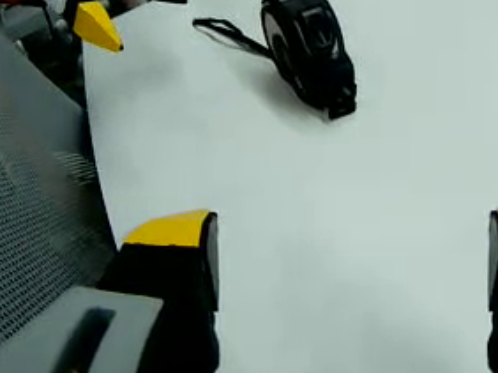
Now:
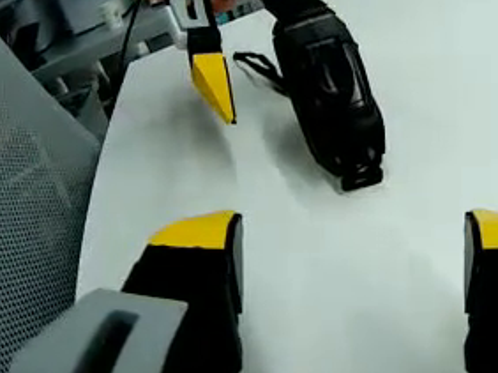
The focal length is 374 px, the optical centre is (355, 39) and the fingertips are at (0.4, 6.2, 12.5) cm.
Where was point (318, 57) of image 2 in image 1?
[311, 21]
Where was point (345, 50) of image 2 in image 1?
[329, 16]
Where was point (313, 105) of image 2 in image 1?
[305, 56]
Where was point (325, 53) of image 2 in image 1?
[316, 19]
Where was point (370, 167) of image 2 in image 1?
[345, 101]
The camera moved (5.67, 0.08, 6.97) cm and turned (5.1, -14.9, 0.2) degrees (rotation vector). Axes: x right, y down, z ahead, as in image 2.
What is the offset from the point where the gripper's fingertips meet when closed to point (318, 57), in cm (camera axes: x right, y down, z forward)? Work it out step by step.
Match in image 1: (311, 21)
Lens distortion: small
Corrected for the turn = (311, 21) rotated by (-5.1, 14.9, -0.2) degrees = (409, 54)
Parallax in x = 409 - 318 = 91 px
Pixels from centre = 409 - 355 = 54 px
Depth = (focal length * move right - pixels from centre * move ahead) / parallax = (374 * 5.67 - 54 * 6.97) / 91 = (2120.58 - 376.38) / 91 = 1744.2 / 91 = 19.2 cm
Right of the camera = (x - centre x) * depth / focal length = (318 - 355) * 19.2 / 374 = -1.9 cm
Down from the camera = (y - centre y) * depth / focal length = (57 - 39) * 19.2 / 374 = 0.9 cm
Offset = (right, down, depth) - fingertips = (-1.9, 0.9, 19.2) - (0.4, 6.2, 12.5) = (-2.3, -5.3, 6.7) cm
Would the fingertips close on that exact spot? no
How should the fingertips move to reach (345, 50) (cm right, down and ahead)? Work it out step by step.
Match in image 1: (329, 16)
Lens distortion: small
Corrected for the turn = (329, 16) rotated by (-5.1, 14.9, -0.2) degrees = (427, 49)
Parallax in x = 427 - 345 = 82 px
Pixels from centre = 427 - 355 = 72 px
Depth = (focal length * move right - pixels from centre * move ahead) / parallax = (374 * 5.67 - 72 * 6.97) / 82 = (2120.58 - 501.84) / 82 = 1618.74 / 82 = 19.7 cm
Right of the camera = (x - centre x) * depth / focal length = (345 - 355) * 19.7 / 374 = -0.5 cm
Down from the camera = (y - centre y) * depth / focal length = (50 - 39) * 19.7 / 374 = 0.6 cm
Offset = (right, down, depth) - fingertips = (-0.5, 0.6, 19.7) - (0.4, 6.2, 12.5) = (-0.9, -5.6, 7.2) cm
Would the fingertips close on that exact spot? no
